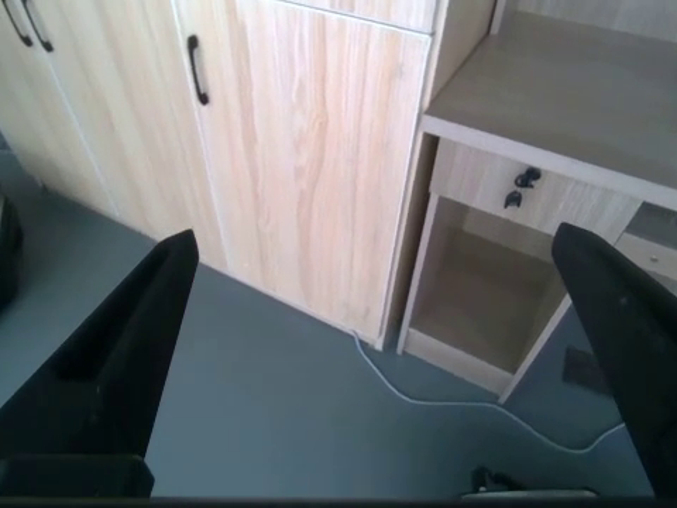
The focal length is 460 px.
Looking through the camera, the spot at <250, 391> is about 1059mm away.
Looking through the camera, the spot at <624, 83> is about 724mm away.
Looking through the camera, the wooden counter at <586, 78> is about 735mm away.
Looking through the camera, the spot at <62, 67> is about 956mm away.
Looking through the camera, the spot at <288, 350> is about 1128mm away.
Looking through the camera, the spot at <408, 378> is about 1085mm away.
